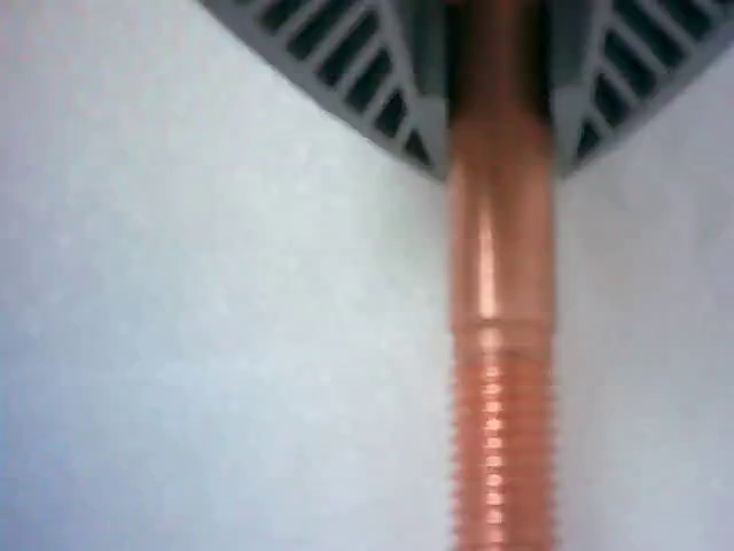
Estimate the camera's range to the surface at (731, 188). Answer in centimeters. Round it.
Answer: 10
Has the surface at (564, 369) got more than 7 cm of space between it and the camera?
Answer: Yes
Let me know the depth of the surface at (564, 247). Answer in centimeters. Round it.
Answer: 11
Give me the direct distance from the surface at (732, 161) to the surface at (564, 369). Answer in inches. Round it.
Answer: 2
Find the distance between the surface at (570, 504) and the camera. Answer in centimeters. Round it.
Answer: 13
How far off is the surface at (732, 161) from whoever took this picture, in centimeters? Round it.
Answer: 10
